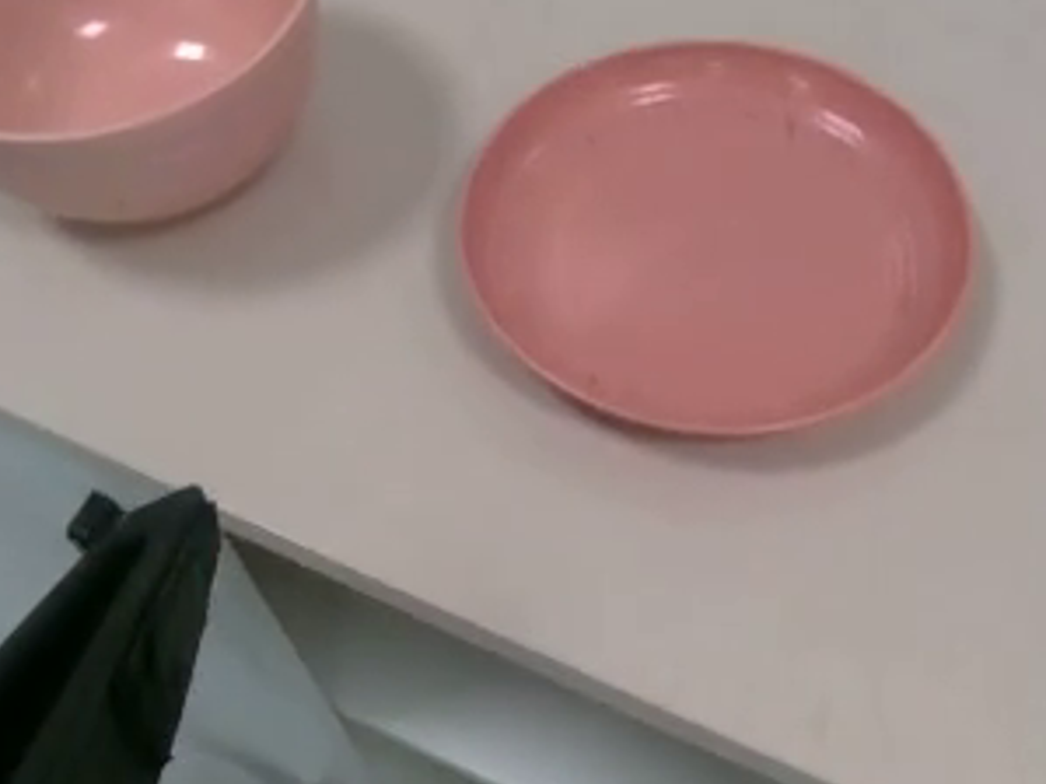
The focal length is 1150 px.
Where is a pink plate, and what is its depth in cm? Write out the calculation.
Location: (718, 236)
Endpoints: (460, 238), (974, 238)
Size in the image = 974 - 460 = 514 px
Actual size ≈ 16.4 cm
Depth = focal length * actual size / size in the image = 1150 * 16.4 / 514 = 36.7 cm
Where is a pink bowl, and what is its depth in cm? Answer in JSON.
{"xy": [92, 54], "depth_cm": 41.9}
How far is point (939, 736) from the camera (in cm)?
30.7
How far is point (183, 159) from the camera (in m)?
0.35
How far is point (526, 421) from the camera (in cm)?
35.8
